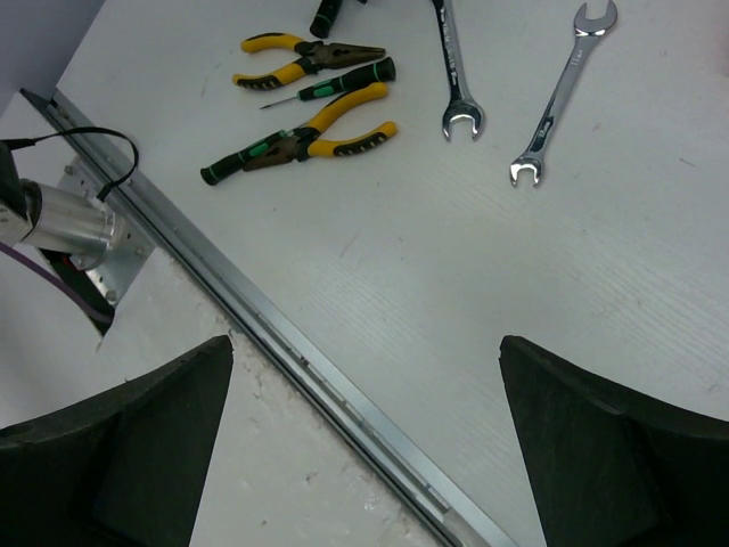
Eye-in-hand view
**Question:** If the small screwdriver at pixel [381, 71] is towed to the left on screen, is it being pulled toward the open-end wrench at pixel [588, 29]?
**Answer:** no

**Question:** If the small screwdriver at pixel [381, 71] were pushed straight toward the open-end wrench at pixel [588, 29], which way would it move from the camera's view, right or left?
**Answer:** right

